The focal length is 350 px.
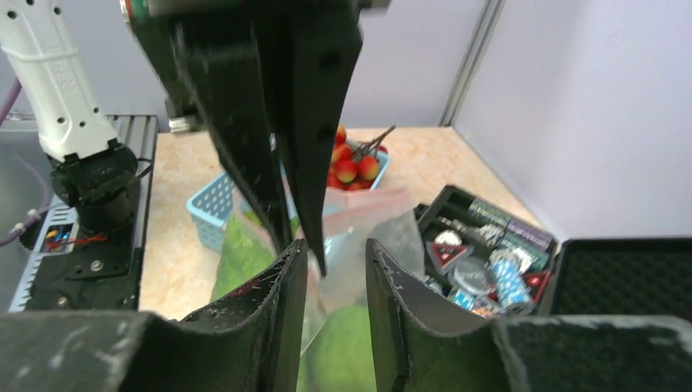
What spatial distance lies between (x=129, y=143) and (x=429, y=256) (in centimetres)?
59.0

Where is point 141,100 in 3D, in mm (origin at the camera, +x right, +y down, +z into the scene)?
(-422, -203, 722)

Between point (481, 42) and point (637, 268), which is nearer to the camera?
point (637, 268)

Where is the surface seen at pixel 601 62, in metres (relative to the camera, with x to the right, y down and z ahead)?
(0.439, -0.234, 0.599)

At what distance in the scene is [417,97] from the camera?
924 mm

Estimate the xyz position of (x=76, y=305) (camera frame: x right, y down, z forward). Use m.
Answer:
(-0.328, 0.129, 0.424)

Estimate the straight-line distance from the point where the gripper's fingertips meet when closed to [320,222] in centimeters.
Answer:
1.5

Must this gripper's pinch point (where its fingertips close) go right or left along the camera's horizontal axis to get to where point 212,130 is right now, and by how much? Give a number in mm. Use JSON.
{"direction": "left", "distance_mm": 40}

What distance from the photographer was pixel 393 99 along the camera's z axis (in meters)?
0.904

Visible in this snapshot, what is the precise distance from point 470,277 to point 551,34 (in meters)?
0.525

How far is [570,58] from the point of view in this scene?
652 millimetres

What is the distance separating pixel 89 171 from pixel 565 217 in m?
0.786

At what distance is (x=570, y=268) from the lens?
55.1 centimetres

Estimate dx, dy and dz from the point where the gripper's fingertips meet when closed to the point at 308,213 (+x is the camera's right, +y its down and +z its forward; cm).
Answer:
(-1.2, -1.4, 0.2)

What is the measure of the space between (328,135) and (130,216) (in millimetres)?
503

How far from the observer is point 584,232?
652 millimetres

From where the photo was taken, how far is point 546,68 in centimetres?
69.9

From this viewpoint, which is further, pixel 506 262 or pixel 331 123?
pixel 506 262

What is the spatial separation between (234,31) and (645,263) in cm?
63.3

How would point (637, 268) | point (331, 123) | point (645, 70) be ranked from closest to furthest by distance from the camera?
point (331, 123) → point (637, 268) → point (645, 70)

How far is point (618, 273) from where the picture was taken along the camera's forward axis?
0.508 m

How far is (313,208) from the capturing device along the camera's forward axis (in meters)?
0.151

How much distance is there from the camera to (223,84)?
0.099 meters

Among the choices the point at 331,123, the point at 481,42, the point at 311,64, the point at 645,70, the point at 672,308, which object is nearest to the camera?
the point at 311,64

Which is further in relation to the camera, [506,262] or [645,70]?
[645,70]

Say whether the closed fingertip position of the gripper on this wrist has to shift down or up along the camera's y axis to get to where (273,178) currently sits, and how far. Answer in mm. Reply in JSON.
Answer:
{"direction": "up", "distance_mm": 28}

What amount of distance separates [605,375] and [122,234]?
586 millimetres
